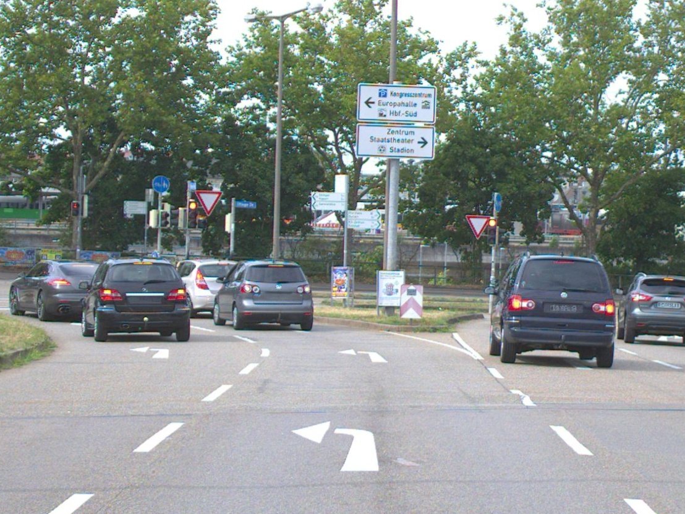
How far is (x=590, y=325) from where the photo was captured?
104 feet

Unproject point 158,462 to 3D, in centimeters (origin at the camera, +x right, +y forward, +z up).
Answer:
(-130, 1501, -144)

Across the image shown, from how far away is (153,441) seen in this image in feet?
54.6

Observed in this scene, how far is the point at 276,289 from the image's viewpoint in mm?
46285

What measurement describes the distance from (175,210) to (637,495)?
62314 mm

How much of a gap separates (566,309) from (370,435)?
1471cm

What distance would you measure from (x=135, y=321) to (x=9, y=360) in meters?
12.2

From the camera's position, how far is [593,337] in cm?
3177

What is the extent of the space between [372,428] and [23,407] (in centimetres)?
379

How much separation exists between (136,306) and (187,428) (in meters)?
21.3

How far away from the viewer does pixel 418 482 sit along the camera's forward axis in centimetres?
1379

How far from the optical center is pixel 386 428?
18.2 m

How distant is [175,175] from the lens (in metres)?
74.8

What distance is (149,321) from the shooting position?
3942 cm

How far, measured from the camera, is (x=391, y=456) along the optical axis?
51.0 feet

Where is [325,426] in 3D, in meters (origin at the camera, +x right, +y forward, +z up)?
(-0.15, 18.52, -1.47)

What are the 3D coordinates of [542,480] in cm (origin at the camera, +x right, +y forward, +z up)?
(133, 1409, -148)
